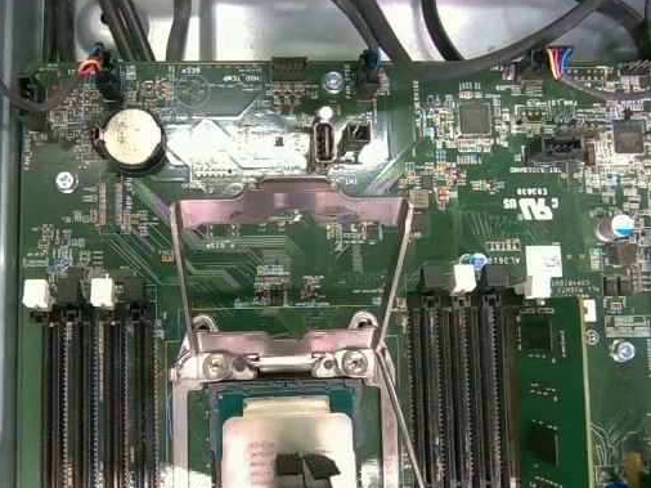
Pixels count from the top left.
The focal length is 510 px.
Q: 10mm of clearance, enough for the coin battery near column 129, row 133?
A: no
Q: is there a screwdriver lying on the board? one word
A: No
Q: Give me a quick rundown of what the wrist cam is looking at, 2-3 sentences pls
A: It's a top-down view of a green computer motherboard inside a metal chassis. A processor sits in the socket at the bottom center with the metal retention frame swung open above it, and there are memory slots on both sides. Dark gripper tips show at the bottom edge, and cables run along the top.
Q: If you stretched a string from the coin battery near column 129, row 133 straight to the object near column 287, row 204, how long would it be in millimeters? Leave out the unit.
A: 59
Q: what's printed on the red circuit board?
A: The board is green, with white printing.
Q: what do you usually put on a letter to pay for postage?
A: A stamp
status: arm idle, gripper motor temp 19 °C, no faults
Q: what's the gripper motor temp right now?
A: The gripper motor is at 19 °C.
